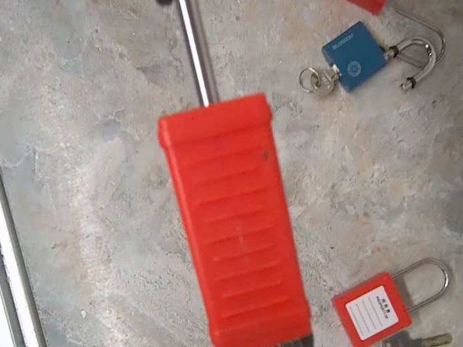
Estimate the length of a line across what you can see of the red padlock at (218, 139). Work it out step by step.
True size ≈ 1.9 cm
Endpoints: (166, 153), (271, 126)
Size in pixels = sqrt((271 - 166)^2 + (153 - 126)^2) = 108 px
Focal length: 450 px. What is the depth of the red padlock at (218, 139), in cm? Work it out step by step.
Depth = focal length * true size / size in pixels = 450 * 1.9 / 108 = 7.9 cm
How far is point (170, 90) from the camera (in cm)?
36.0
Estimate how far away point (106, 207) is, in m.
0.359
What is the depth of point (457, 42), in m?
0.355
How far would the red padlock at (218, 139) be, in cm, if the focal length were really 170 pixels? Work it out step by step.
Depth = focal length * true size / size in pixels = 170 * 1.9 / 108 = 3.0 cm
